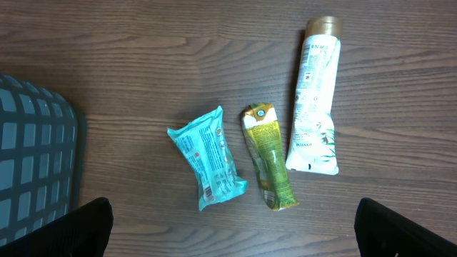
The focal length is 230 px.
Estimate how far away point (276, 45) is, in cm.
34.6
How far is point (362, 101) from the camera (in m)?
0.343
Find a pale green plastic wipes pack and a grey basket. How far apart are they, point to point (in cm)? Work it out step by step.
Pale green plastic wipes pack: pixel (198, 139), depth ≈ 31.6 cm
Grey basket: pixel (38, 118), depth ≈ 24.1 cm
Offset across the image ≈ 16.0 cm
Depth offset = 31.6 − 24.1 = 7.5 cm
Straight-line distance = √(offset across the image² + depth offset²) = √(16.0² + 7.5²) = 17.7 cm
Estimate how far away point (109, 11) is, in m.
0.352
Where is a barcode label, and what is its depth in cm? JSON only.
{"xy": [208, 196], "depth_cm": 32.1}
